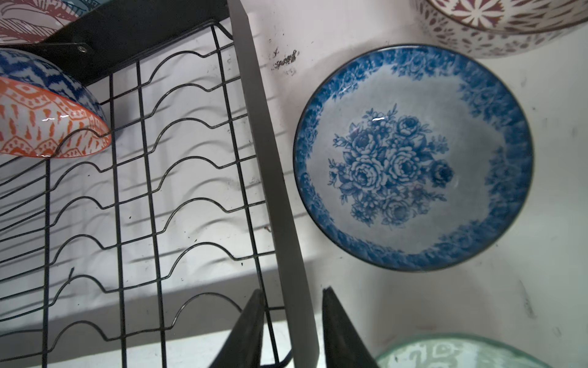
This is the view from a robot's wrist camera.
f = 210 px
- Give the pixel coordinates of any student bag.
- Student bag not visible
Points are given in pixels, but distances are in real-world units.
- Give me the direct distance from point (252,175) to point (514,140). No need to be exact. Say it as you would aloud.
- One hundred seventy millimetres
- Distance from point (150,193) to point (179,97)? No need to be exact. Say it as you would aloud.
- Ninety-six millimetres
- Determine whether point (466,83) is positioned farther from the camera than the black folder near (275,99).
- Can't see any black folder
